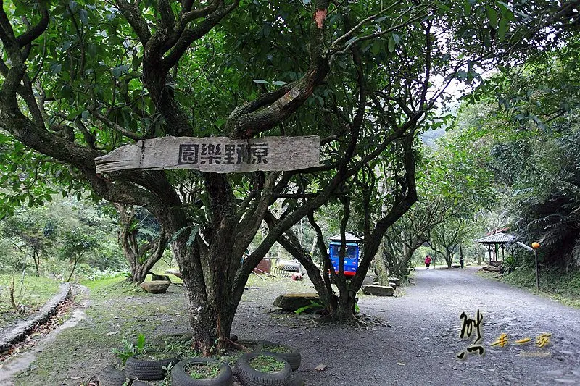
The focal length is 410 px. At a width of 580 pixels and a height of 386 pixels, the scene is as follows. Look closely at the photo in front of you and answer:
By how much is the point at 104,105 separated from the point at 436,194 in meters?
13.8

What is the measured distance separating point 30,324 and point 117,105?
4.24 metres

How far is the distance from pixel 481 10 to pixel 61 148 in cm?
442

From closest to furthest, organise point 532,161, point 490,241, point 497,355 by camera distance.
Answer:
point 497,355 < point 532,161 < point 490,241

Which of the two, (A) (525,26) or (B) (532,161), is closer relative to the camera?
(A) (525,26)

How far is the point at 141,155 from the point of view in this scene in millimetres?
3729

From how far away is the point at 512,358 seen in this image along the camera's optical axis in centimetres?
530

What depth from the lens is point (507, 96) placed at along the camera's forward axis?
4.69 meters

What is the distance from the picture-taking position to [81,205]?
66.8 feet

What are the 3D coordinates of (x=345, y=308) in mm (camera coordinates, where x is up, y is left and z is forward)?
(-2202, -1053, 7695)

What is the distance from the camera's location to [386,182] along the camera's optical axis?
44.3 ft

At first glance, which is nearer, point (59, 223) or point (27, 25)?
point (27, 25)

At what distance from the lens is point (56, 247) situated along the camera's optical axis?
16969 millimetres

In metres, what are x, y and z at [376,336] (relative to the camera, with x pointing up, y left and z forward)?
(-2.40, -1.45, 6.79)

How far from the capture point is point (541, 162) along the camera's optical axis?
43.8ft

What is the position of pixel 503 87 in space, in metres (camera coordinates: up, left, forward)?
(1.74, -3.53, 6.70)

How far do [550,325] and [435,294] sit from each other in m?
6.81

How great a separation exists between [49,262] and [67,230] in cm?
326

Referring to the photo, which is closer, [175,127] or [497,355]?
[175,127]

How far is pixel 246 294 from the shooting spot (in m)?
12.5

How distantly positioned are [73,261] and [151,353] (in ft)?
47.7

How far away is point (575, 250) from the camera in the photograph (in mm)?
12672

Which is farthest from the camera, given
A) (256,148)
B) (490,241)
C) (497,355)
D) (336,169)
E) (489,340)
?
(490,241)
